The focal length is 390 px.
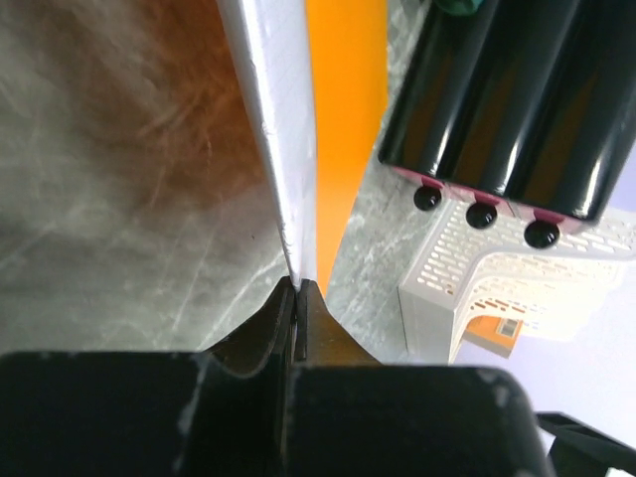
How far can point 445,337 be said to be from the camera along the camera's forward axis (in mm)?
636

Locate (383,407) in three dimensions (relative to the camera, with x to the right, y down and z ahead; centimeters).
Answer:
(0.5, 1.3, 3.1)

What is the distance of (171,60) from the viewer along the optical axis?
0.164 metres

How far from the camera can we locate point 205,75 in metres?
0.180

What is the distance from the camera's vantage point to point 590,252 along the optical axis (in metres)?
0.541

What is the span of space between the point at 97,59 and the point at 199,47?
1.84 inches

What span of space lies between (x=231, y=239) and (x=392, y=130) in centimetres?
19.8

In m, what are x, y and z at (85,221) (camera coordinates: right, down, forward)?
(-0.095, -0.008, 0.158)

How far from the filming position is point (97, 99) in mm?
146

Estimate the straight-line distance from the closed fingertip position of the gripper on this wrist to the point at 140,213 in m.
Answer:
0.086

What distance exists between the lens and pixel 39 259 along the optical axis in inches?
5.85

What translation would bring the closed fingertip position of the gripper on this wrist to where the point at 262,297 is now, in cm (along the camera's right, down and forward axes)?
(-3.4, 2.4, 14.0)

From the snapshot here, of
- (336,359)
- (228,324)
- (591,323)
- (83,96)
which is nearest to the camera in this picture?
(336,359)

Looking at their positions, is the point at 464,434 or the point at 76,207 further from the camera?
the point at 76,207

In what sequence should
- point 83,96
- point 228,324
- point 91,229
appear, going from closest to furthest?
point 83,96
point 91,229
point 228,324

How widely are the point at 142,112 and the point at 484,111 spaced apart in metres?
0.264

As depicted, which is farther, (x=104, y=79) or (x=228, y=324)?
(x=228, y=324)

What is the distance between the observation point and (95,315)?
17.8cm

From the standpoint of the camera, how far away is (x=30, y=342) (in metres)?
0.157

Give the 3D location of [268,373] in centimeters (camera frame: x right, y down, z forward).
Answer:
(-0.5, 1.3, 4.0)

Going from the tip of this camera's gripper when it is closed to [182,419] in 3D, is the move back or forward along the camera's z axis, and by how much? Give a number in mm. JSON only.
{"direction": "back", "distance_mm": 115}

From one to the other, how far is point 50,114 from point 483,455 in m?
0.161

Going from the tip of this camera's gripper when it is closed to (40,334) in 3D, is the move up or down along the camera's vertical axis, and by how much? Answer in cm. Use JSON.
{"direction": "down", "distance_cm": 2.1}

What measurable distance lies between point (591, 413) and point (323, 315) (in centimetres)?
96.7

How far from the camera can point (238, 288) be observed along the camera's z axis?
26.0 cm

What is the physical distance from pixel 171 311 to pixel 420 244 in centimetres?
46.1
